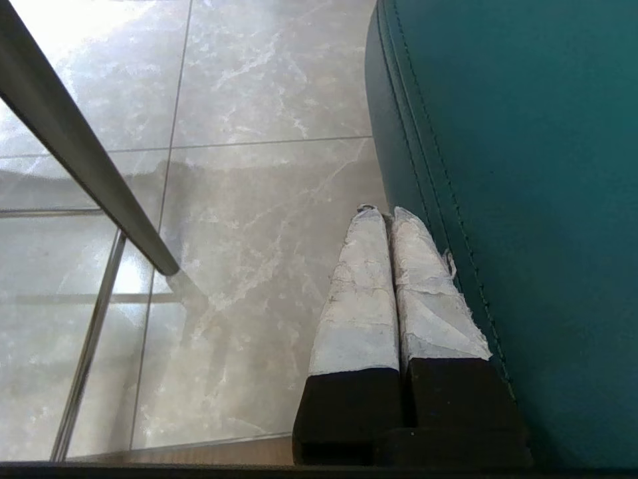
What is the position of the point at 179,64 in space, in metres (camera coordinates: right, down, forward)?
(-0.349, -0.440, 1.122)

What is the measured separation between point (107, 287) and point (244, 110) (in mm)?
558

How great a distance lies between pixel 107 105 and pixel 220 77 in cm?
26.9

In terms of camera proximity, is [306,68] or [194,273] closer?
[194,273]

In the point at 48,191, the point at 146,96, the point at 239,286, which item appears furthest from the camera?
the point at 146,96

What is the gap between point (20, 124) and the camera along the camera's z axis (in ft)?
3.28

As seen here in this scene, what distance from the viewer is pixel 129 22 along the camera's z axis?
1223mm

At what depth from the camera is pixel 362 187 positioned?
0.90m

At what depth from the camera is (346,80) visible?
107.9 centimetres

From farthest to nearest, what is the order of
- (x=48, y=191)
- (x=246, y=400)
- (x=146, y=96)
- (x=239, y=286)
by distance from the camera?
(x=146, y=96) → (x=48, y=191) → (x=239, y=286) → (x=246, y=400)

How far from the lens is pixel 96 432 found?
0.65 m

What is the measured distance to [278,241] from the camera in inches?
32.60

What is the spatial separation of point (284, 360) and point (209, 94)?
2.221 ft

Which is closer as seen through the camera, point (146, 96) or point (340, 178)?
point (340, 178)

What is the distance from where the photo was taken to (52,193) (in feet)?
2.92

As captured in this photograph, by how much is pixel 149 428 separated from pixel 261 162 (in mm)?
542

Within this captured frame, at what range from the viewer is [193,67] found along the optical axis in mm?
1114

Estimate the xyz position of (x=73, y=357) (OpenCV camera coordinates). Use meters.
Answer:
(-0.388, 0.188, 0.707)

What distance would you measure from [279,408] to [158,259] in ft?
1.01

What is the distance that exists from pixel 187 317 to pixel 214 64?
68.6cm

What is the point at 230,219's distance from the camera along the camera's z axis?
857 mm

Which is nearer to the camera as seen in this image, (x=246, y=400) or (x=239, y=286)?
(x=246, y=400)

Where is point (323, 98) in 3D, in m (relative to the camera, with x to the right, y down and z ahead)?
(0.013, -0.338, 1.046)
